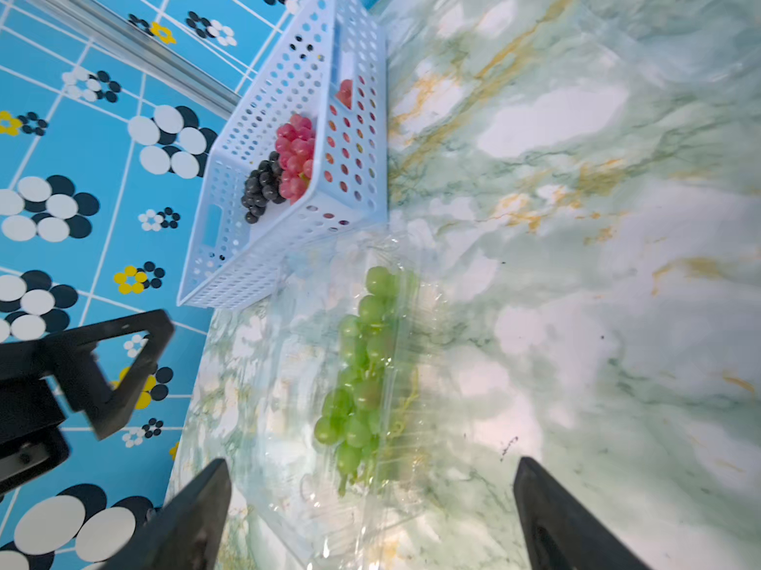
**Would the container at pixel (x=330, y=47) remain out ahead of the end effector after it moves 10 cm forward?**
yes

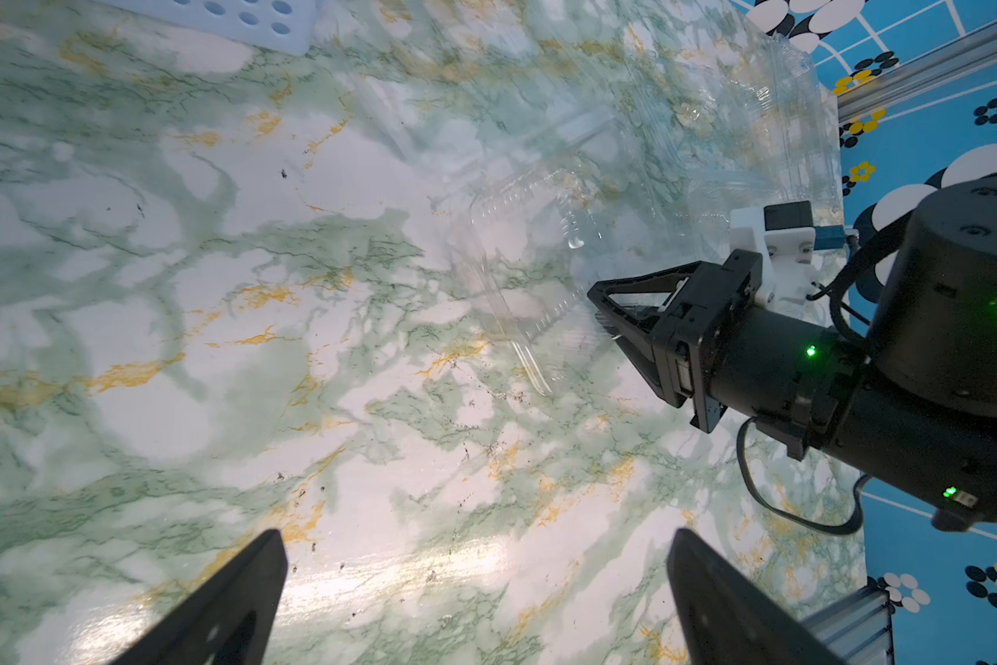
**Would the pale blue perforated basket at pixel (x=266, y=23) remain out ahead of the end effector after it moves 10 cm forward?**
yes

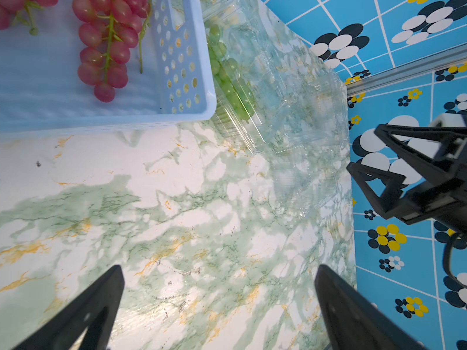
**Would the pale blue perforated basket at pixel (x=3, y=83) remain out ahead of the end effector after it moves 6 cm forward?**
yes

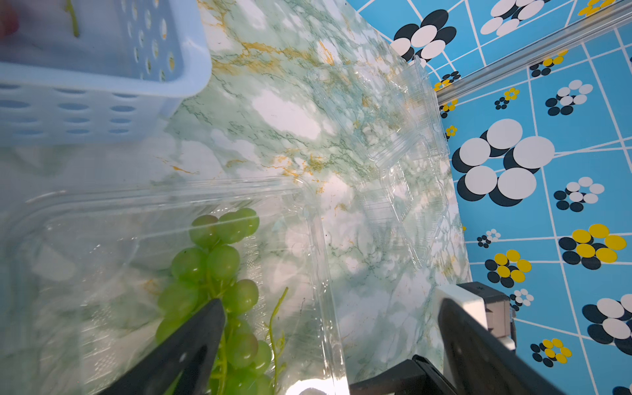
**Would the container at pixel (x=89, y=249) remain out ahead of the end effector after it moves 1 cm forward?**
yes

